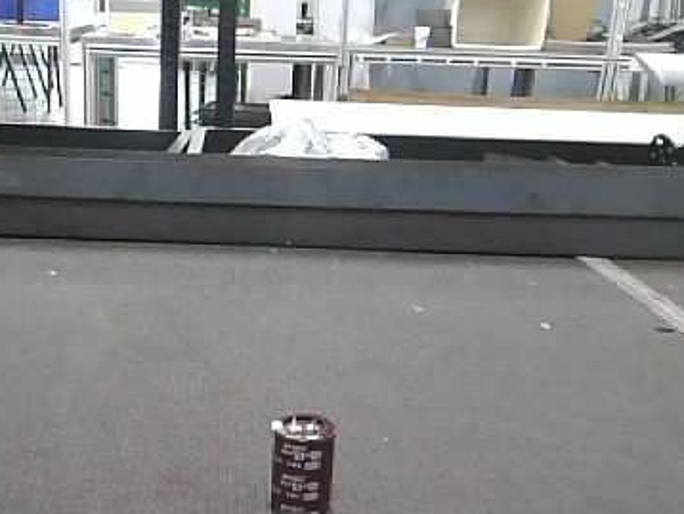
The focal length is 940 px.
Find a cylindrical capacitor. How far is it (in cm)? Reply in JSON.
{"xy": [302, 438], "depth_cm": 42.8}
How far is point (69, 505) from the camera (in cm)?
45.4
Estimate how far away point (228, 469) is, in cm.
49.2
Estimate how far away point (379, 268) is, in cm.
83.8
